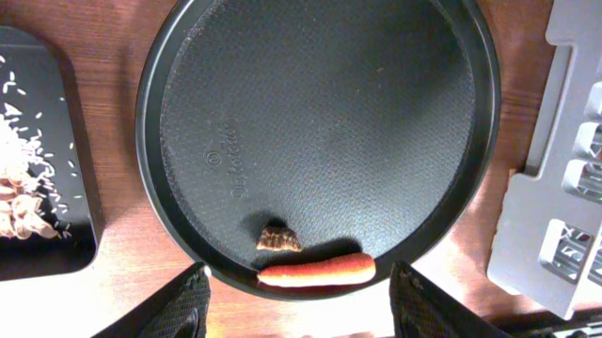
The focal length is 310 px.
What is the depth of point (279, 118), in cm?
29.0
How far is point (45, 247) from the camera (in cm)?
26.8
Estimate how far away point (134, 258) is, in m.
0.30
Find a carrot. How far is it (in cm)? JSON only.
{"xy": [350, 268], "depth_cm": 34.2}
